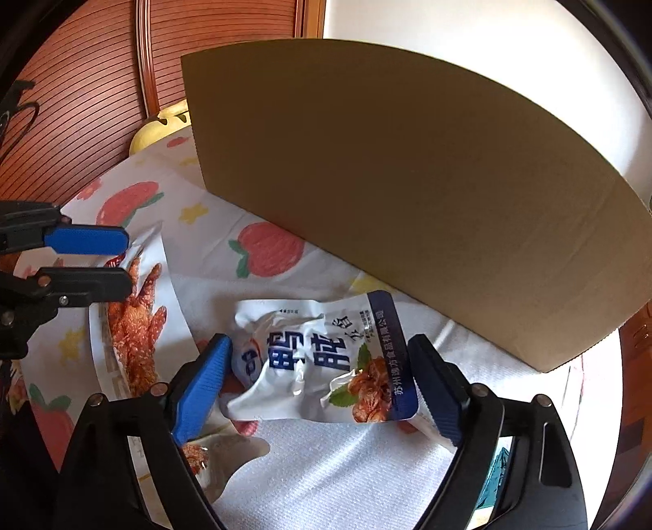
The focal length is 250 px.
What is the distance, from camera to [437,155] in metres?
0.072

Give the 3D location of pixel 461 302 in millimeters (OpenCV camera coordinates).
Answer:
(71, 15, 112)

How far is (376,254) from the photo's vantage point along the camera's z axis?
5.07 inches

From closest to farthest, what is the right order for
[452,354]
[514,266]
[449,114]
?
1. [449,114]
2. [514,266]
3. [452,354]

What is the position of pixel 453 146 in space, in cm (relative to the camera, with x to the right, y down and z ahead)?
(4.4, -4.1, 6.6)

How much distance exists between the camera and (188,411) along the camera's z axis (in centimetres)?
6.6

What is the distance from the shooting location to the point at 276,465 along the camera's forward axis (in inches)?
3.37

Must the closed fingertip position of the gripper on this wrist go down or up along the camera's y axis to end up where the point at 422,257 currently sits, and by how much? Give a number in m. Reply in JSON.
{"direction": "up", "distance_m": 0.044}

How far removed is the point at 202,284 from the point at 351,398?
10.6cm

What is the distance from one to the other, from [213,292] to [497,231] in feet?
0.475

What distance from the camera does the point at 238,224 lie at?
16.8cm

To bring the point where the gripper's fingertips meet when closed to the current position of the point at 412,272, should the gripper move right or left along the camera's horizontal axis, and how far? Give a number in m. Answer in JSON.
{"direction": "right", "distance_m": 0.046}

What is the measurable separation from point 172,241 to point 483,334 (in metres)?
0.211

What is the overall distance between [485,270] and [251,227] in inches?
5.63

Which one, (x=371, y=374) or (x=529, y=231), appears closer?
(x=529, y=231)

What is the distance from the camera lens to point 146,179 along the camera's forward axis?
0.707ft

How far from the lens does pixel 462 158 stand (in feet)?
0.218

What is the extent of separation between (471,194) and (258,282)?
0.379 ft

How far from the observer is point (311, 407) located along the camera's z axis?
92mm

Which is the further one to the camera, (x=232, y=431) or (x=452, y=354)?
(x=452, y=354)

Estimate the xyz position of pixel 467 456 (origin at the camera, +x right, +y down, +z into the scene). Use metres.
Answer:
(0.037, 0.046, 0.042)

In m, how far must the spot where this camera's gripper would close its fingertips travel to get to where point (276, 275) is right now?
0.046

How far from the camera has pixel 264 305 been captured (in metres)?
0.119

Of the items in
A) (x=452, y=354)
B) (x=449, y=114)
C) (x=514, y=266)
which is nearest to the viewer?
(x=449, y=114)

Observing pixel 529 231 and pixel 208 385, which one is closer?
pixel 529 231

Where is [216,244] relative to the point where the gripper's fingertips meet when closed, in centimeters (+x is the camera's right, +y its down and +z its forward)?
(-7.0, -5.6, 2.9)
